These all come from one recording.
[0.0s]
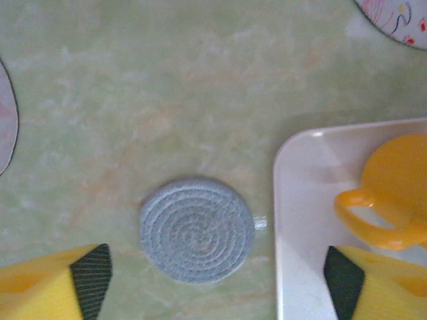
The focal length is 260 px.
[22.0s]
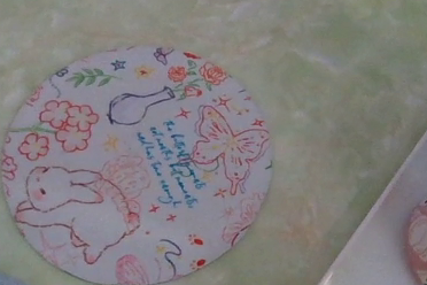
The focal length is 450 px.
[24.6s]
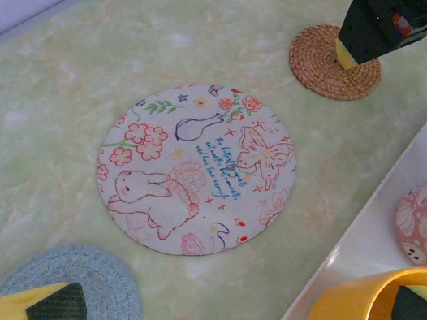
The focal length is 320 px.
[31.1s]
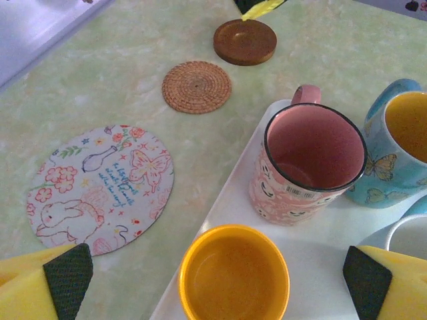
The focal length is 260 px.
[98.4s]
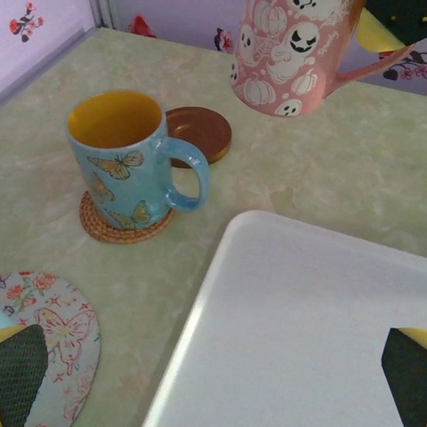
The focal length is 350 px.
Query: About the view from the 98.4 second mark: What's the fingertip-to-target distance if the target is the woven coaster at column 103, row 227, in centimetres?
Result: 29.8
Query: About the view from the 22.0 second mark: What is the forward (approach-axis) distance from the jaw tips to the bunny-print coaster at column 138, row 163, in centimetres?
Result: 18.8
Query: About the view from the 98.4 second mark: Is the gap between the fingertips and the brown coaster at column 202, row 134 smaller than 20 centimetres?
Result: no
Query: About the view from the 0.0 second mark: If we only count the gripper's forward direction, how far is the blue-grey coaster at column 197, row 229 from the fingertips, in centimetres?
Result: 11.3
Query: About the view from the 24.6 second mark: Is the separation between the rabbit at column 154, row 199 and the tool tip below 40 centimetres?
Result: yes
